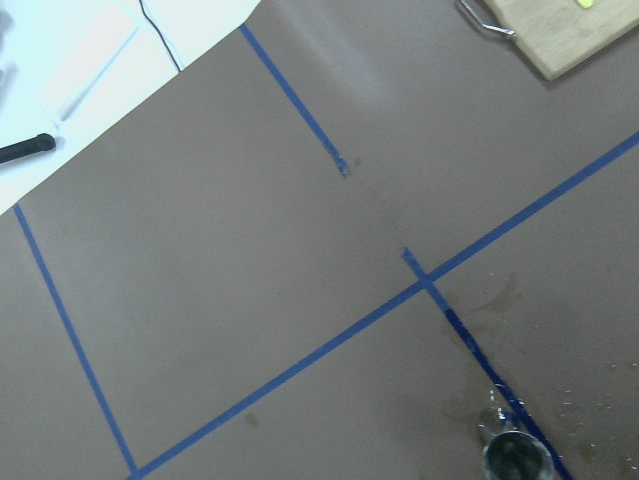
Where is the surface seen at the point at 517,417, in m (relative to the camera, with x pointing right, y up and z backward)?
(0.190, -0.168, -0.445)

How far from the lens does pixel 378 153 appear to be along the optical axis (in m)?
0.523

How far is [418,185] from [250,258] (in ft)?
0.686

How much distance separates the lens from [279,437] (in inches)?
19.66

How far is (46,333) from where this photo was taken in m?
0.596

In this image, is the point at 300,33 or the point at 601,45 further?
the point at 300,33

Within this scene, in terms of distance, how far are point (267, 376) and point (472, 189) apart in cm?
30.1

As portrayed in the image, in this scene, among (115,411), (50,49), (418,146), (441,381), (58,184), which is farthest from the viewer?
(50,49)

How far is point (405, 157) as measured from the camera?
51.5 cm

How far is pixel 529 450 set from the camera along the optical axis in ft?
1.154

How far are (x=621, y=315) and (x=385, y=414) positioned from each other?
245 millimetres

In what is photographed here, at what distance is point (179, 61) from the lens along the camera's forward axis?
728 millimetres

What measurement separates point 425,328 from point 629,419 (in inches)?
7.75

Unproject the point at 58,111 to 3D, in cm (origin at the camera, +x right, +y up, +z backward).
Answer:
(-44.0, 22.0, -77.8)

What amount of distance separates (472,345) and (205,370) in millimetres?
296

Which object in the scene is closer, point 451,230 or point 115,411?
point 451,230

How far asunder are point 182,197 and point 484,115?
1.203ft

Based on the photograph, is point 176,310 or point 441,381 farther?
point 176,310

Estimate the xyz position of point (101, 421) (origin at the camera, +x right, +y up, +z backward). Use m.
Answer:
(-0.263, -0.215, -0.557)

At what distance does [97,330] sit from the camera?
57.8cm

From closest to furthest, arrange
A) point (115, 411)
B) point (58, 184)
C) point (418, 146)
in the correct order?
point (418, 146) < point (115, 411) < point (58, 184)

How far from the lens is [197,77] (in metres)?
0.601

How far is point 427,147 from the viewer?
510mm
